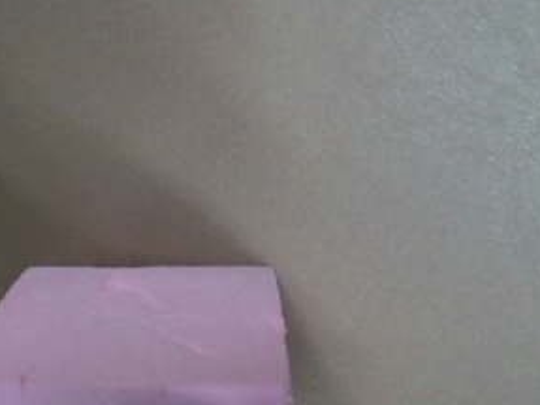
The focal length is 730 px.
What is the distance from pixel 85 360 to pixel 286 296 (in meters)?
0.066

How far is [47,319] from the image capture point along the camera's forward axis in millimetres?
143

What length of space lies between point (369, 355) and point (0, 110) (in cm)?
10.9

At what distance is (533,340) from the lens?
188 mm

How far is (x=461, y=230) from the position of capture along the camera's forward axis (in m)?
0.180

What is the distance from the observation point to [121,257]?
17.6cm

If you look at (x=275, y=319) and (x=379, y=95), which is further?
(x=379, y=95)

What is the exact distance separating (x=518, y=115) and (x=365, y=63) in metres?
0.037

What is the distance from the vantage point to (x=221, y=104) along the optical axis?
16.9 cm

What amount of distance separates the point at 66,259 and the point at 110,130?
0.111 ft

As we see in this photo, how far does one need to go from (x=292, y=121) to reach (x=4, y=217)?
73 millimetres

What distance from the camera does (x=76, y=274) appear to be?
0.559 feet

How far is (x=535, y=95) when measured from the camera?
173mm

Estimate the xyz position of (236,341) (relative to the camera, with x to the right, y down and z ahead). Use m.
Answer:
(-0.007, 0.026, 0.137)

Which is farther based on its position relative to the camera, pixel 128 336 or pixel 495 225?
pixel 495 225

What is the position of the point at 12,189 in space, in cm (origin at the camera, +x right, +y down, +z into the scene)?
(-6.2, -0.3, 17.0)

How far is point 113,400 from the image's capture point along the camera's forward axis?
0.119 metres

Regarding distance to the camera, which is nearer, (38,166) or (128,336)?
(128,336)

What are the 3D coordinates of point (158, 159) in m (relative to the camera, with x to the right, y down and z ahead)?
(-0.026, -0.010, 0.171)

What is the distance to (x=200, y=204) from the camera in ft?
0.571
